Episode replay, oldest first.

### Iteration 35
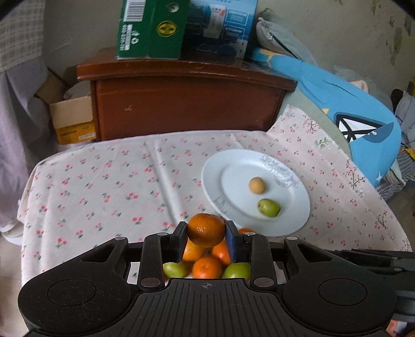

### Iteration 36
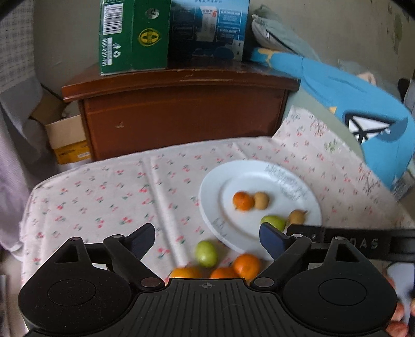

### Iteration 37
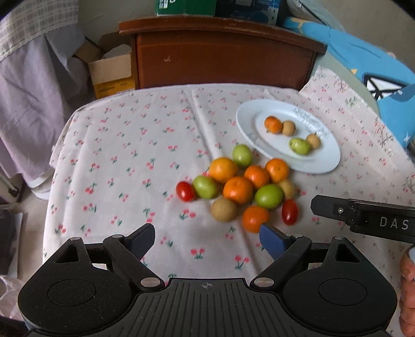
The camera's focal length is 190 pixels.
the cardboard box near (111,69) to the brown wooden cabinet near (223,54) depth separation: 6.2 cm
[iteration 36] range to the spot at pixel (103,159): 35.3 cm
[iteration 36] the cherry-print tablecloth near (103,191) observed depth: 29.5 cm
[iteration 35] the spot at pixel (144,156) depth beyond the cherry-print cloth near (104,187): 7.0 cm
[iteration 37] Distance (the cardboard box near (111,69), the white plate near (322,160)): 54.6 cm
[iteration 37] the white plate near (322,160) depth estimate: 28.1 cm
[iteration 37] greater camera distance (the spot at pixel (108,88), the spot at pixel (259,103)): The spot at pixel (108,88)
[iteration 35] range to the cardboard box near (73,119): 39.6 cm
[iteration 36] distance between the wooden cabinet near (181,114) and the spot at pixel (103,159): 18.3 cm
